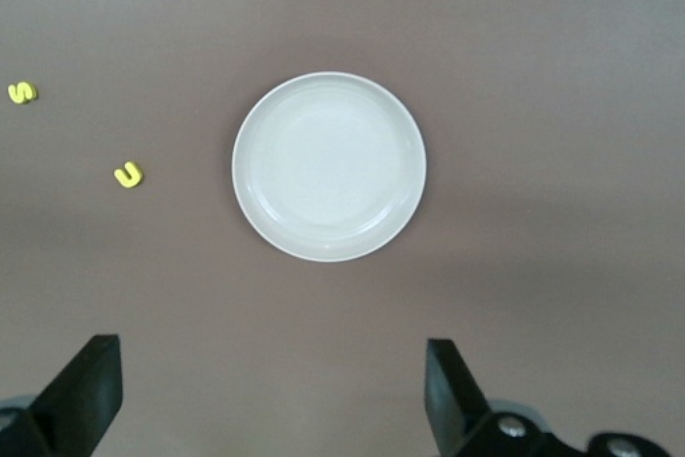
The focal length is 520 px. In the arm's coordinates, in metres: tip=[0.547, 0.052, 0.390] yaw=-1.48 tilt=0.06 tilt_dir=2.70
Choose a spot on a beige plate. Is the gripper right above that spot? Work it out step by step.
Beige plate: pixel (329, 167)
Where the gripper would land: (309, 155)
Error right in the image ≈ 0.021 m
Error up in the image ≈ -0.013 m
Image right, in the arm's axes = (cos(yaw), sin(yaw)) = (cos(-1.48), sin(-1.48)) = (0.091, -0.996)
Image up, in the arm's axes = (-sin(yaw), cos(yaw)) = (0.996, 0.091)
Move = error right × image right + error up × image up = 0.021 × (0.091, -0.996) + (-0.013) × (0.996, 0.091) = (-0.011, -0.022) m
Target = tip + move = (0.547, 0.052) + (-0.011, -0.022) = (0.536, 0.030) m
Distance to move = √((-0.011)² + (-0.022)²) = 0.025 m
Lined up (within 0.02 m)? 0.025 ≥ 0.02, so no
